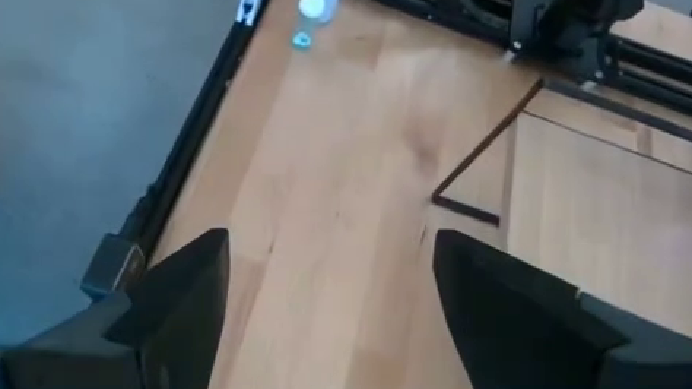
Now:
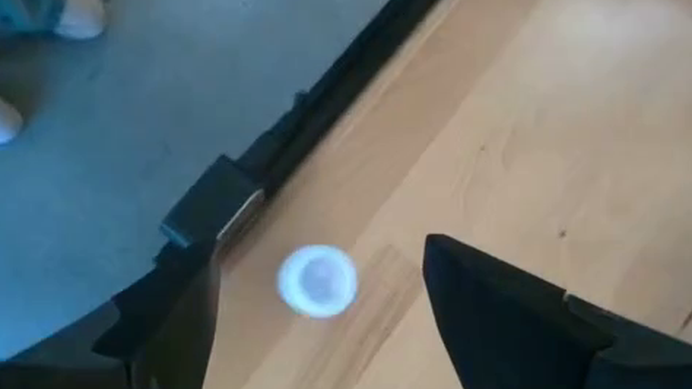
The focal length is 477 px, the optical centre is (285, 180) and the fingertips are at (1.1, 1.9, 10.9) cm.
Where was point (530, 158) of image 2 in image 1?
[303, 178]
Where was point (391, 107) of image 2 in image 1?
[210, 174]
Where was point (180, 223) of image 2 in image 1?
[97, 278]
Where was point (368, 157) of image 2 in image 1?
[204, 207]
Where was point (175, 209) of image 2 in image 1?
[91, 272]
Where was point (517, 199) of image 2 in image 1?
[304, 204]
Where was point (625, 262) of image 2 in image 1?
[377, 218]
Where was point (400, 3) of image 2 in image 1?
[197, 112]
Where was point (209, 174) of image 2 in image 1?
[105, 246]
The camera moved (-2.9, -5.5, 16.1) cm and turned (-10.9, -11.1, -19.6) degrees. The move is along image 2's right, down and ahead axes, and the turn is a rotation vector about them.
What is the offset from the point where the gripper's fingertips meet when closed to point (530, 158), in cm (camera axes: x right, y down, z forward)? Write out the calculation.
Same point in image 1: (303, 178)
Lens distortion: small
Without the rotation = (303, 178) rotated by (10.9, 11.1, 19.6) degrees = (413, 109)
Disparity in x = 413 - 530 = -117 px
Pixels from centre = 413 - 285 = 128 px
Depth = (focal length × move right - pixels from centre × move ahead) / disparity = (477 × (-2.9) - 128 × 16.1) / (-117) = (-1383.3 - 2060.8) / (-117) = -3444.1 / (-117) = 29.4 cm
Right of the camera = (x - centre x) × depth / focal length = (530 - 285) × 29.4 / 477 = 15.1 cm
Down from the camera = (y - centre y) × depth / focal length = (158 - 180) × 29.4 / 477 = -1.4 cm
Offset = (right, down, depth) - fingertips = (15.1, -1.4, 29.4) - (1.1, 1.9, 10.9) = (14.0, -3.3, 18.5) cm
Would closing now pinch that exact spot? no
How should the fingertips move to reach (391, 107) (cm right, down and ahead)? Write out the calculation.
Same point in image 1: (210, 174)
Lens distortion: small
Without the rotation = (210, 174) rotated by (10.9, 11.1, 19.6) degrees = (323, 74)
Disparity in x = 323 - 391 = -68 px
Pixels from centre = 323 - 285 = 38 px
Depth = (focal length × move right - pixels from centre × move ahead) / disparity = (477 × (-2.9) - 38 × 16.1) / (-68) = (-1383.3 - 611.8) / (-68) = -1995.1 / (-68) = 29.3 cm
Right of the camera = (x - centre x) × depth / focal length = (391 - 285) × 29.3 / 477 = 6.5 cm
Down from the camera = (y - centre y) × depth / focal length = (107 - 180) × 29.3 / 477 = -4.5 cm
Offset = (right, down, depth) - fingertips = (6.5, -4.5, 29.3) - (1.1, 1.9, 10.9) = (5.4, -6.4, 18.4) cm
Would closing now pinch that exact spot? no
